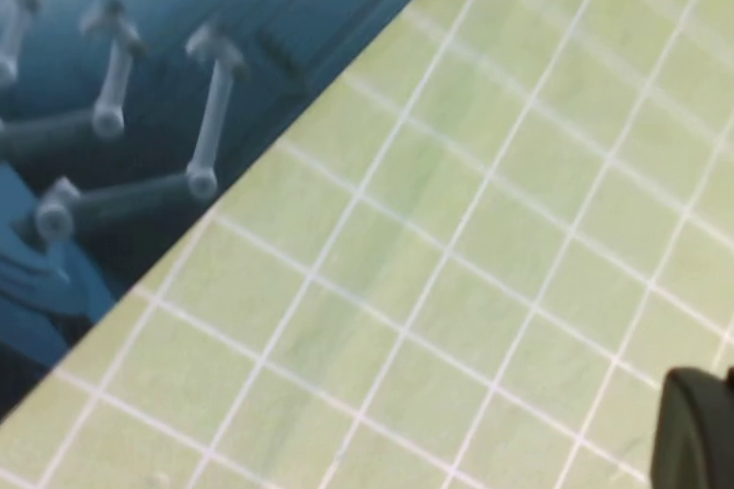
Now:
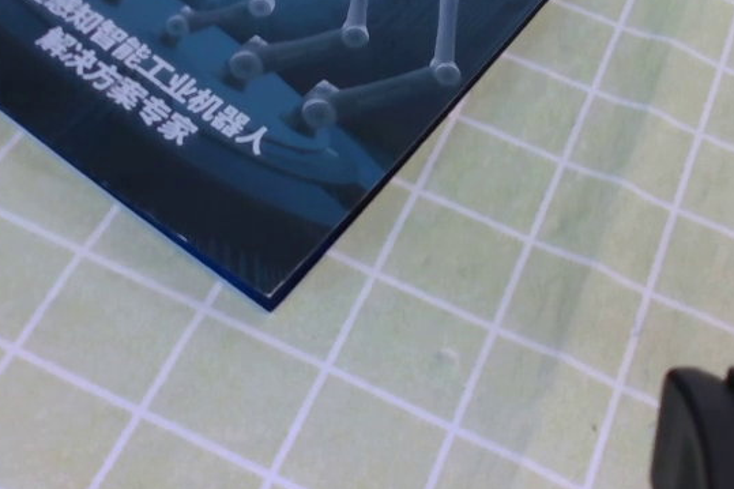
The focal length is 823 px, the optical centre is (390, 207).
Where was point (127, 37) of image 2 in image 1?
out of view
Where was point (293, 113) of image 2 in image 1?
[25, 220]
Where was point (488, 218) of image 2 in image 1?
[223, 337]
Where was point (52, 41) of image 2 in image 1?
out of view
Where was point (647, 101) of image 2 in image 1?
[408, 212]
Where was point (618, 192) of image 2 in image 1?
[357, 312]
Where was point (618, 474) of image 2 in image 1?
out of view
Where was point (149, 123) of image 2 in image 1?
out of view
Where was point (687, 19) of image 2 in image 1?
[471, 115]
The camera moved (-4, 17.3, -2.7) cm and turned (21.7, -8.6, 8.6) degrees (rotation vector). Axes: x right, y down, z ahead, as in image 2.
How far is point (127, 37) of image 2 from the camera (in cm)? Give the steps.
In image 1: out of view, so can't triangulate
Depth by eye ≈ 33.2 cm
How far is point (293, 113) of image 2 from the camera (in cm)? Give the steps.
In image 1: (25, 220)
Lens distortion: small
With the camera's turn undone = (25, 220) rotated by (-21.7, 8.6, -8.6) degrees = (169, 589)
Disparity in y = 589 - 113 = 476 px
Pixels from centre = 589 - 207 = 382 px
Depth = (focal length × move down - pixels from centre × move ahead) / disparity = (823 × 17.3 - 382 × (-2.7)) / 476 = (14237.9 - (-1031.4)) / 476 = 15269.3 / 476 = 32.1 cm
